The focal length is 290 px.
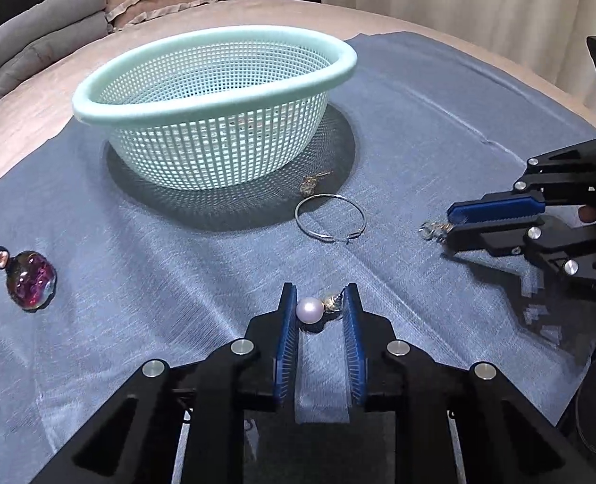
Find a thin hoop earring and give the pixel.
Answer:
(319, 237)

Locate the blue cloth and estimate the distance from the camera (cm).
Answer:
(413, 126), 23.8 cm

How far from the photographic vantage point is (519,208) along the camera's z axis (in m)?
0.123

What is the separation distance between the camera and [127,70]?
7.35 inches

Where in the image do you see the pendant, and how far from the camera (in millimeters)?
[432,230], 168 millimeters

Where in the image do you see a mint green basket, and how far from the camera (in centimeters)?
(83, 102), 11.6 centimeters

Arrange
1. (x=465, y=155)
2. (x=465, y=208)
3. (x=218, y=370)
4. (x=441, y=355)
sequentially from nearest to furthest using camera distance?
1. (x=218, y=370)
2. (x=441, y=355)
3. (x=465, y=208)
4. (x=465, y=155)

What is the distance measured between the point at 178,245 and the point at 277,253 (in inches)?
2.25

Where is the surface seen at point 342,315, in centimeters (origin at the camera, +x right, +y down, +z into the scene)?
(2.1, 3.5, 13.4)

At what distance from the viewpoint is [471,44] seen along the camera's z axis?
53.1cm

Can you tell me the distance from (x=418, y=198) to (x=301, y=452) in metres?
0.167

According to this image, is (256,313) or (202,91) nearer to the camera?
(256,313)

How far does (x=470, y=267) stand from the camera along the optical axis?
152mm

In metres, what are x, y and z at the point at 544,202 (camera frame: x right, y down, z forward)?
(0.132, -0.019, 0.113)

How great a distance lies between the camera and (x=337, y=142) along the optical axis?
0.726ft

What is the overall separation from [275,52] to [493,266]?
25.6cm

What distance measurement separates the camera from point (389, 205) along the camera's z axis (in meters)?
0.181

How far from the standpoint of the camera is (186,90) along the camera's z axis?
0.792 ft

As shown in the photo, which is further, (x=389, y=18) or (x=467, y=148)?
(x=389, y=18)

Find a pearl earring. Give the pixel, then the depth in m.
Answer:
[310, 311], 0.120 m

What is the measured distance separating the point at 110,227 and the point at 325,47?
208 mm

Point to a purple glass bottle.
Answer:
(31, 279)

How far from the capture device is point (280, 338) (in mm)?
87
